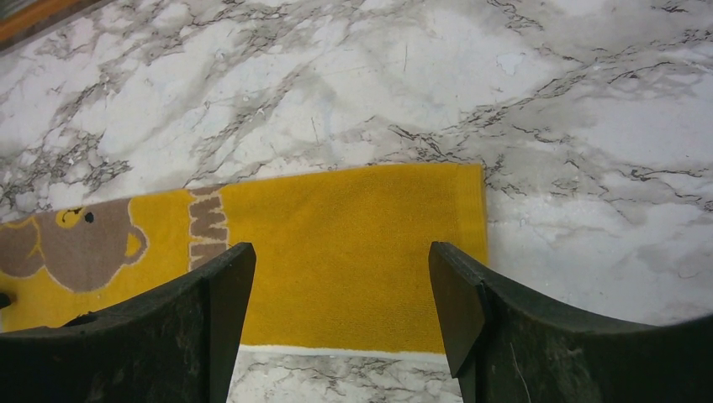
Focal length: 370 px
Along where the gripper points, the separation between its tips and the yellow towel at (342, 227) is 2.7 in.
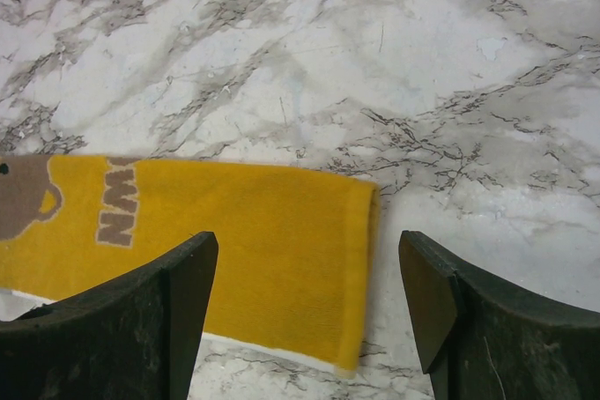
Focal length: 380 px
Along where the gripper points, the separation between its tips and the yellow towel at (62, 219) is 4.6 in.
